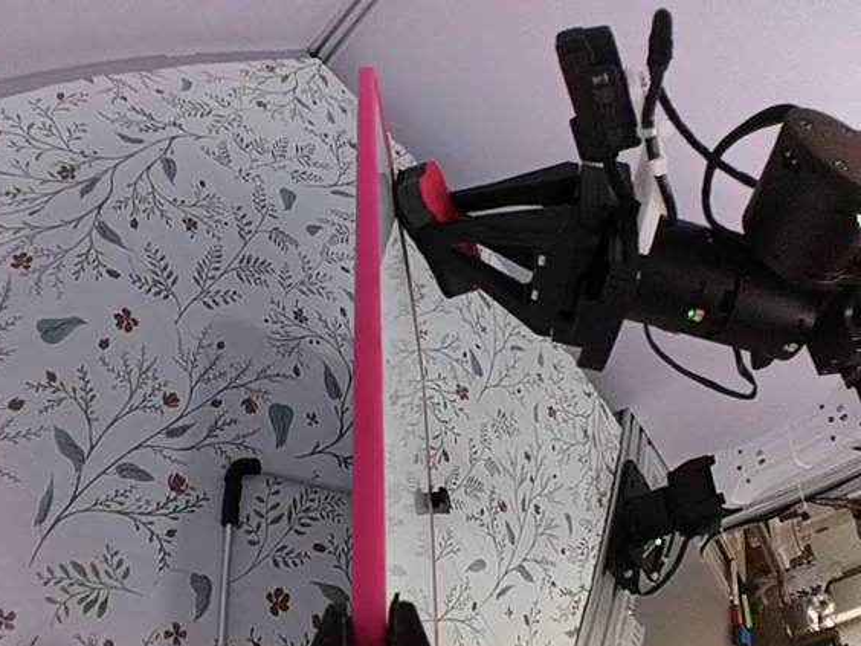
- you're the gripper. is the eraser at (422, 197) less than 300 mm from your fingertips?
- yes
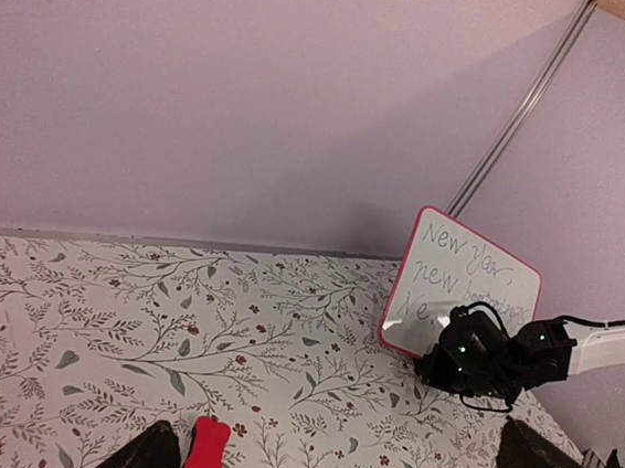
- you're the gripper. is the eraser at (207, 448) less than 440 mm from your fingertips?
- yes
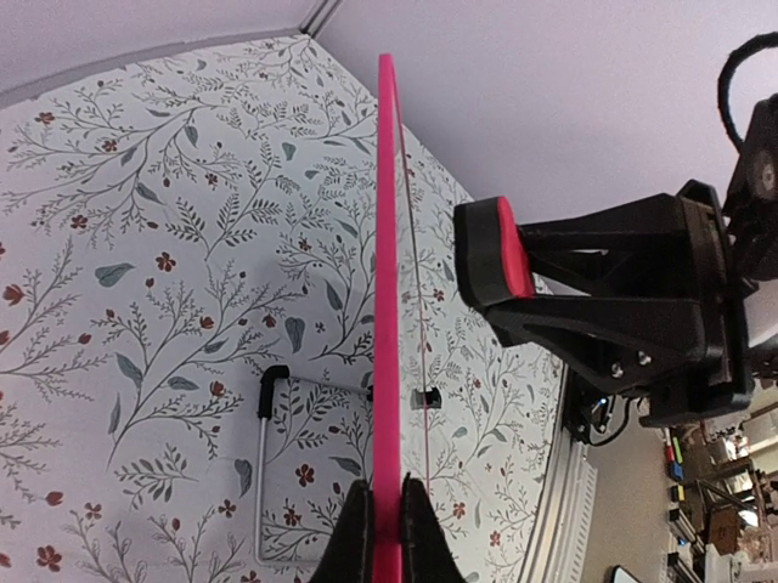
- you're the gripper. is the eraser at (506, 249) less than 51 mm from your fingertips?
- no
